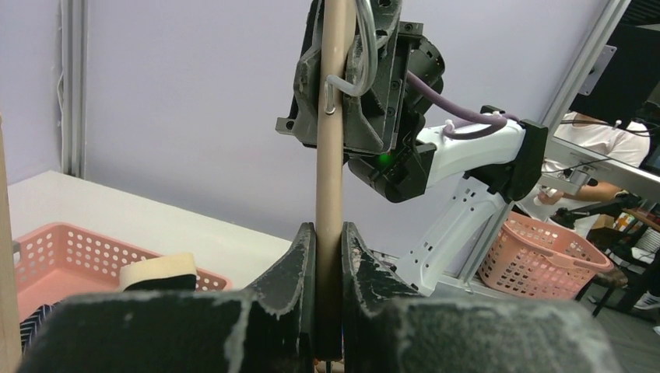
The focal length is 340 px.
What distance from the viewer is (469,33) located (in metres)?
0.674

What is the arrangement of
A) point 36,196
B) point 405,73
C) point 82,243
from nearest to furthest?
point 405,73
point 82,243
point 36,196

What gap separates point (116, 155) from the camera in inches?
32.30

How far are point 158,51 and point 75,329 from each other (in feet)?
2.741

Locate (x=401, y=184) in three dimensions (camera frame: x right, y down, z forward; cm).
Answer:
(6.4, -0.3, 32.6)

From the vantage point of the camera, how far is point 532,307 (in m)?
0.038

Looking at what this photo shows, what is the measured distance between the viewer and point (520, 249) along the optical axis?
2.653 ft

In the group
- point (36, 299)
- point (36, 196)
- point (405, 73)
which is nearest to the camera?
point (405, 73)

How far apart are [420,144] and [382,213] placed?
496 millimetres

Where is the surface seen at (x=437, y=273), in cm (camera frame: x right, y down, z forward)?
(15.5, 13.1, 51.3)

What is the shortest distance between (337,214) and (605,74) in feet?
3.350

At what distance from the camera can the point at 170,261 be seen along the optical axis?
18.67 inches

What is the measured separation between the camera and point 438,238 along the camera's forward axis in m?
0.514

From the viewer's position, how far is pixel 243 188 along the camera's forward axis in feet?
2.738

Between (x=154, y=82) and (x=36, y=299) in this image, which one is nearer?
(x=36, y=299)

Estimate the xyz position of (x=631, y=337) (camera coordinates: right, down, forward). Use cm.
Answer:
(203.0, 103.0, 228.5)

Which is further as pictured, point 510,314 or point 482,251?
point 482,251

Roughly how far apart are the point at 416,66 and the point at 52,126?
0.847 metres

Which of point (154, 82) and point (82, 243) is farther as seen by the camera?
point (154, 82)

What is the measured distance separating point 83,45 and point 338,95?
84.4cm

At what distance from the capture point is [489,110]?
48.2 centimetres

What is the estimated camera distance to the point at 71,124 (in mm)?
773

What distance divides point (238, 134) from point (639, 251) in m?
3.120
